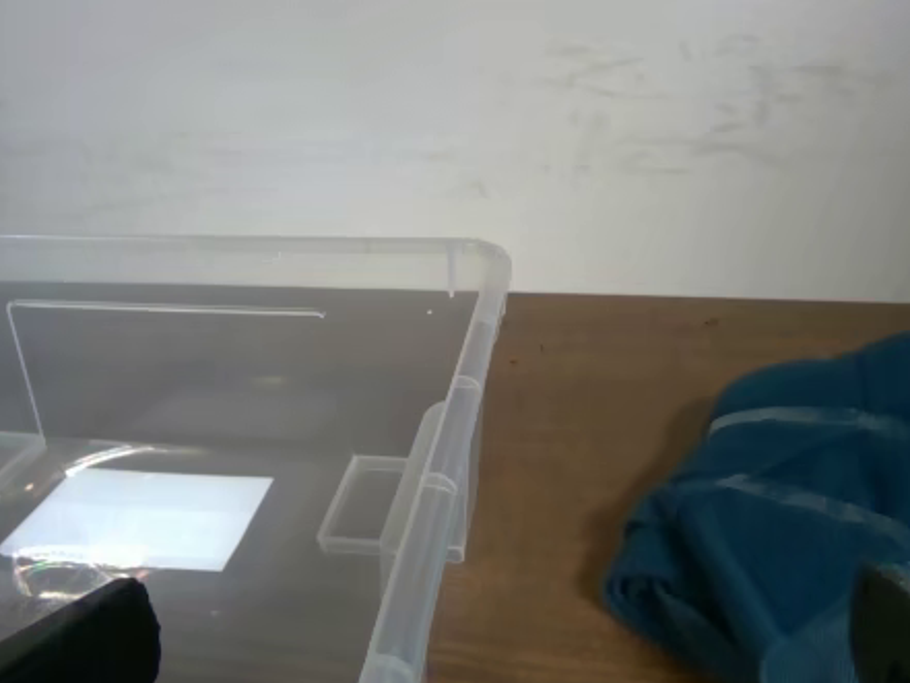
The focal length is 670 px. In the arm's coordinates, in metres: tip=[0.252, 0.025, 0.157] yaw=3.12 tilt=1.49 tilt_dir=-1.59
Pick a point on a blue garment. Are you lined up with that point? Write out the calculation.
Blue garment: at (834, 481)
Spot straight below the gripper: below the image
Offset right in the image ≈ 0.156 m
Offset up in the image ≈ 0.167 m
Image right, in the arm's axes = (cos(yaw), sin(yaw)) = (cos(3.12), sin(3.12)) = (-1.000, 0.022)
Image up, in the arm's axes = (-sin(yaw), cos(yaw)) = (-0.022, -1.000)
Move = offset right × image right + offset up × image up = 0.156 × (-1.000, 0.022) + 0.167 × (-0.022, -1.000) = (-0.160, -0.164) m
Goal = tip + move = (0.252, 0.025) + (-0.160, -0.164) = (0.092, -0.139) m
Distance to move = √((-0.160)² + (-0.164)²) = 0.229 m
Lined up (within 0.02 m)? 0.229 ≥ 0.02, so no
